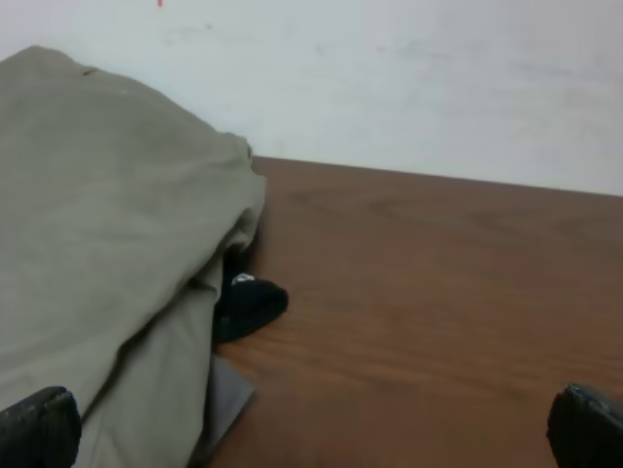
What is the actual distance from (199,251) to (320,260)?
165 mm

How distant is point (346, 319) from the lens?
370 mm

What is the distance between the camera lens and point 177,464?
22.0 cm

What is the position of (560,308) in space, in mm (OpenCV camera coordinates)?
(205, 61, 407)

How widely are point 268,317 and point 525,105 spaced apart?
15.87 inches

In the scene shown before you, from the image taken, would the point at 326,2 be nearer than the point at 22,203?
No

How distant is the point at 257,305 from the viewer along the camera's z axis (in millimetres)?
356

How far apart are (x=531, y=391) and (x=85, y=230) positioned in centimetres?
29.9

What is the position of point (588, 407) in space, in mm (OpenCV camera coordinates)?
(47, 29, 83)

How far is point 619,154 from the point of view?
59.1cm

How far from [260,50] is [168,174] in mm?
252

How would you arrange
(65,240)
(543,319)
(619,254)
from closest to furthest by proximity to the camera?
(65,240) < (543,319) < (619,254)

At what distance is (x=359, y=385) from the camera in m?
0.316

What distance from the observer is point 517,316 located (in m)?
0.393

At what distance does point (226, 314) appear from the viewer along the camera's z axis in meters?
0.342

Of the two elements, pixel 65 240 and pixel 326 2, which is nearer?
pixel 65 240

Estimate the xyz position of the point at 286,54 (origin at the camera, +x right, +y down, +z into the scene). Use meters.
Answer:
(-0.027, -0.198, 0.552)

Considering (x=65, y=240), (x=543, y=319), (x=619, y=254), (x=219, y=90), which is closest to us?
(x=65, y=240)

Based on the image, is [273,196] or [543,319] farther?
[273,196]

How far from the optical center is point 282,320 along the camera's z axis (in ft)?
1.185

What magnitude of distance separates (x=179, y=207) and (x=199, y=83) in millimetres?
300

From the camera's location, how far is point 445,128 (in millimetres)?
586

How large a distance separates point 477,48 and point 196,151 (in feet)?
1.073
